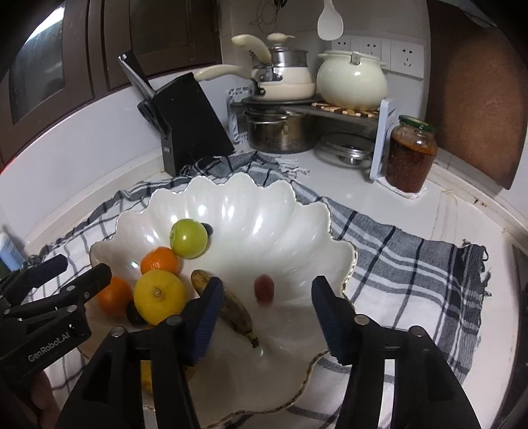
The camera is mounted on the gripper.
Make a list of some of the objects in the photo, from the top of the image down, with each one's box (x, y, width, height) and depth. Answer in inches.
- cream pot: [317, 50, 70, 60]; 11.3 in
- black knife block: [138, 73, 96, 104]; 15.1 in
- stainless steel pot: [246, 110, 70, 43]; 17.7 in
- glass jar: [386, 115, 52, 78]; 11.0 in
- white scalloped bowl: [80, 173, 276, 254]; 10.2 in
- green apple: [170, 219, 38, 40]; 8.6 in
- yellow lemon: [134, 270, 53, 55]; 5.5 in
- brown banana: [191, 270, 68, 78]; 6.4 in
- red grape: [254, 274, 21, 32]; 8.2 in

